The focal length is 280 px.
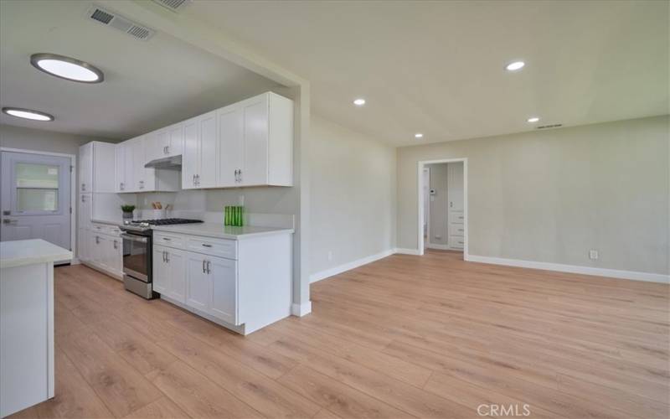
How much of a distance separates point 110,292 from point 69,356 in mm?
1848

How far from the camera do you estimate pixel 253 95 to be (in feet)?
11.6

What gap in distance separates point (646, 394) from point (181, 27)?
4.02 metres

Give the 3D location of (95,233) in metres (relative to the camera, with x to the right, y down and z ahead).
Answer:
(-4.28, 0.43, 4.93)

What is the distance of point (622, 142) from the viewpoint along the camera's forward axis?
453cm

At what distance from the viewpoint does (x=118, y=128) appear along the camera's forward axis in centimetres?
510

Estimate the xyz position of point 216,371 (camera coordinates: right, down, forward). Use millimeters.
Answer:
(-868, 1186, 2023)

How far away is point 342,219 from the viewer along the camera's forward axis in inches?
191

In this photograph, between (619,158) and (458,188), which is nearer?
(619,158)

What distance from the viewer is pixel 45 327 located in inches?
69.0

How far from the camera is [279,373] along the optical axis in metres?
2.01

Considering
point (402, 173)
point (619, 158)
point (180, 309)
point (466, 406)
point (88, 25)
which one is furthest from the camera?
point (402, 173)

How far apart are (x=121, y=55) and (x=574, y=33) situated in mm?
3956

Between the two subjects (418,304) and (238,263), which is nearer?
(238,263)

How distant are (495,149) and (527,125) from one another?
0.83 metres

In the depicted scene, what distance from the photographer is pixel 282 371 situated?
2027mm

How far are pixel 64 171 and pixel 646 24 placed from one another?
835 centimetres

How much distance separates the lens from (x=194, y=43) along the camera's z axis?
215cm

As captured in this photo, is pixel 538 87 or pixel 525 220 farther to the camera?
pixel 525 220

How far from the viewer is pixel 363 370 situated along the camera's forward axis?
2037 mm

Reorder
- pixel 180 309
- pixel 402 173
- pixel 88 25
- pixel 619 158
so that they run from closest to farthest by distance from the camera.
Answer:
pixel 88 25
pixel 180 309
pixel 619 158
pixel 402 173

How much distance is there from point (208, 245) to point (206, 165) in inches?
48.1

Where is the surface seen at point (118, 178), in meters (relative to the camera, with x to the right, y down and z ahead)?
(-4.00, -0.58, 5.11)
